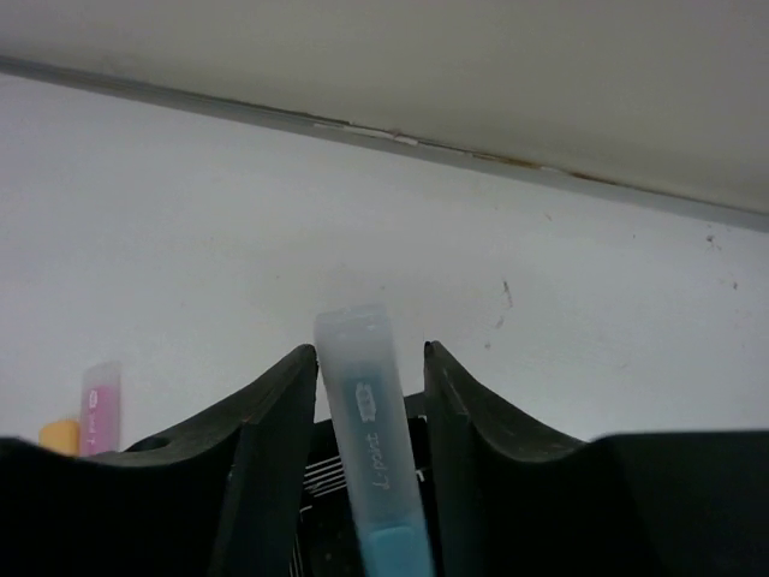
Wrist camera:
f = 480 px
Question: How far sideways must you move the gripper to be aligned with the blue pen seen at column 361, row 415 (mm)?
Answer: 3 to the left

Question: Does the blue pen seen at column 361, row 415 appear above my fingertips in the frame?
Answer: no

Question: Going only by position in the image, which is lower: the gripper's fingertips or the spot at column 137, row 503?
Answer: the spot at column 137, row 503

